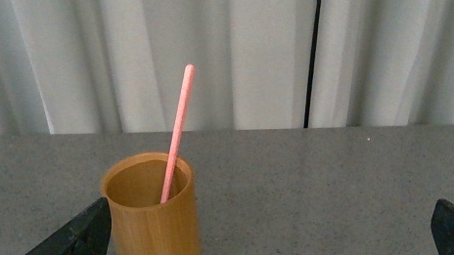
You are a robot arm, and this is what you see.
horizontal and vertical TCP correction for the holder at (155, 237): left by 7.3 centimetres / down by 17.6 centimetres
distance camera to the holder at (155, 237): 32.4 centimetres
